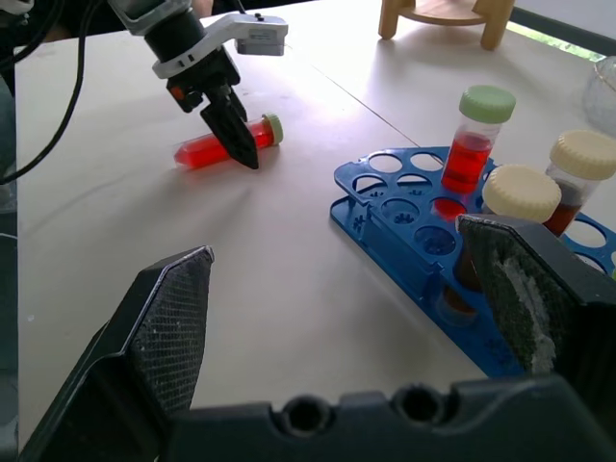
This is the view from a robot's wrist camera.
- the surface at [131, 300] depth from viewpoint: 2.8 in.
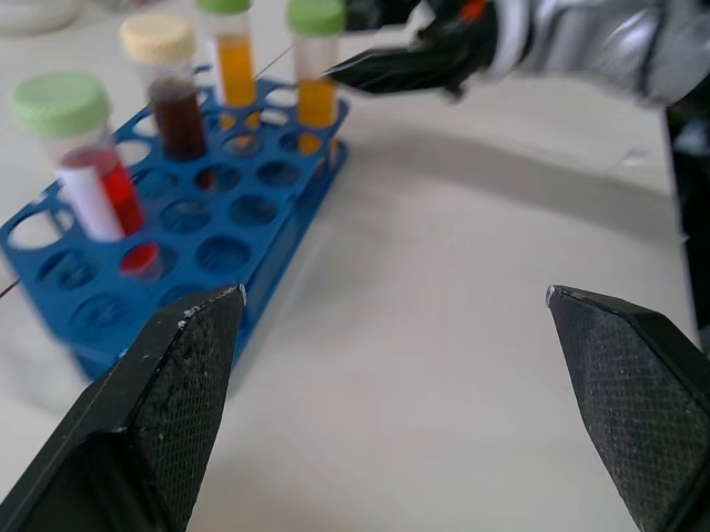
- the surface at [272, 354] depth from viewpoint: 9.4 in.
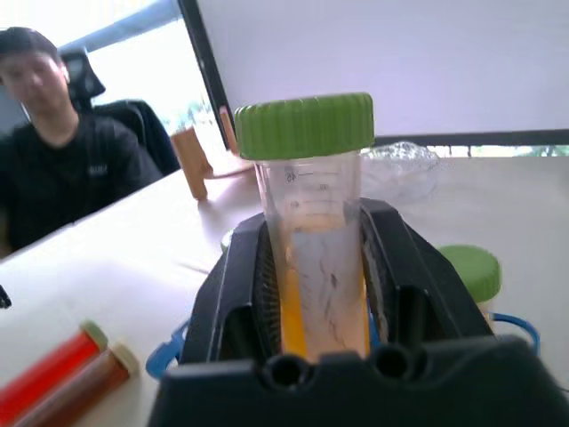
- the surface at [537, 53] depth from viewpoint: 21.2 in.
